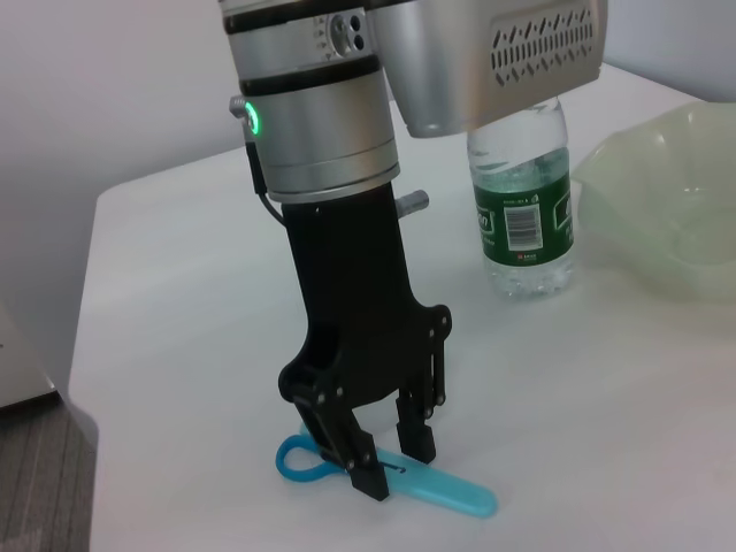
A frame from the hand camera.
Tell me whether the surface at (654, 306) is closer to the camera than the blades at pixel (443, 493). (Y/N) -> N
